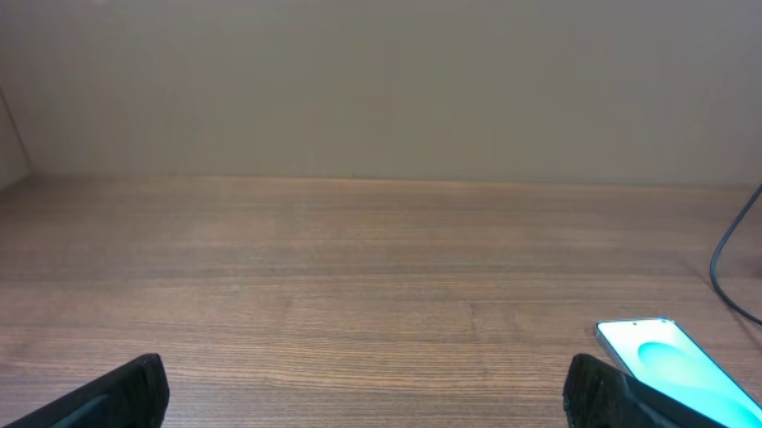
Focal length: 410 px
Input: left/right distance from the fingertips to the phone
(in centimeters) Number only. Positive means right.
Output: 22.3
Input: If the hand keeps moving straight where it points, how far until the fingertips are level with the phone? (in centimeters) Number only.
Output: 18.4
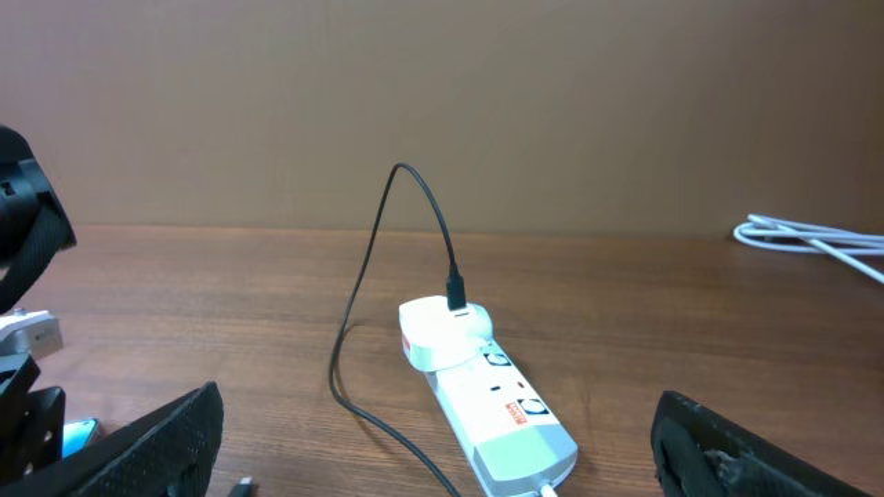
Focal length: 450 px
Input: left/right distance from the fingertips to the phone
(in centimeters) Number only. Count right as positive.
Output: -25.7
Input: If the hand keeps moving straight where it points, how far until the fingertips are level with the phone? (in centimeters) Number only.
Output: 16.1
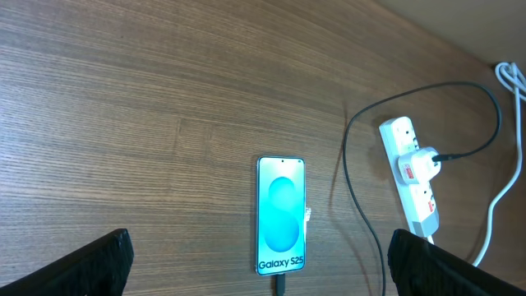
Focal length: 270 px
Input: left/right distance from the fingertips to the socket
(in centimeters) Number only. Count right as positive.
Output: 22.0
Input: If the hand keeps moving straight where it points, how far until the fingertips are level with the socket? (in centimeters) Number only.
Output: 33.5
